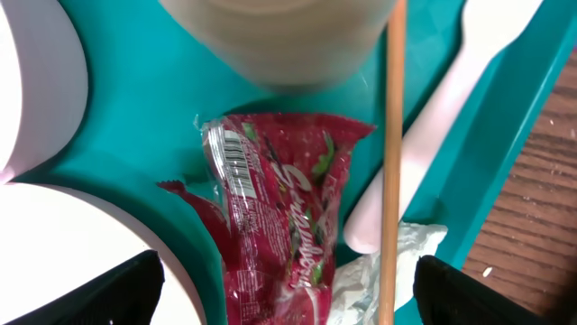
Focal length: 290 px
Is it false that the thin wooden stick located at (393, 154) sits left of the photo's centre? Yes.
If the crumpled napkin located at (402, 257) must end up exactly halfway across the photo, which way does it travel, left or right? Left.
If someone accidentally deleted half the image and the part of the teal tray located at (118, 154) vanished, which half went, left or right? Left.
